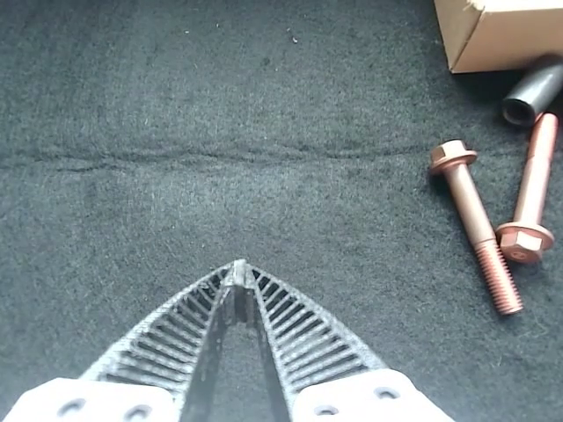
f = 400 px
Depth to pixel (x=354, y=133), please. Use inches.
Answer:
7.7 in
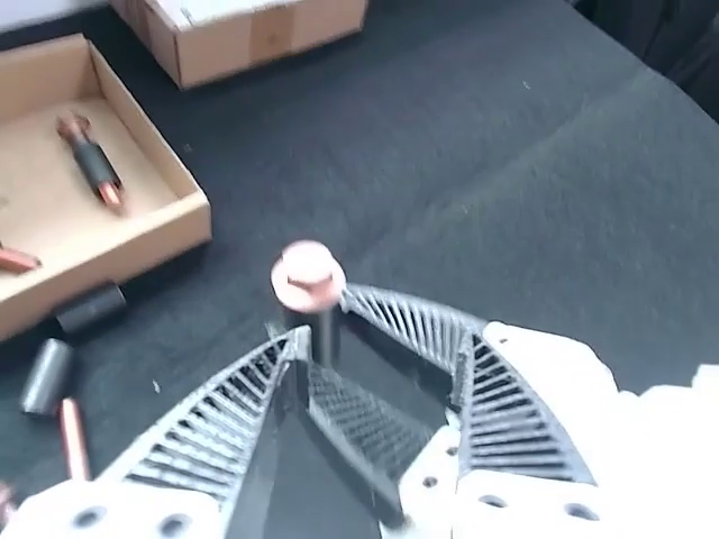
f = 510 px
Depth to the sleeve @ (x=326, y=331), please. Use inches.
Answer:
6.3 in
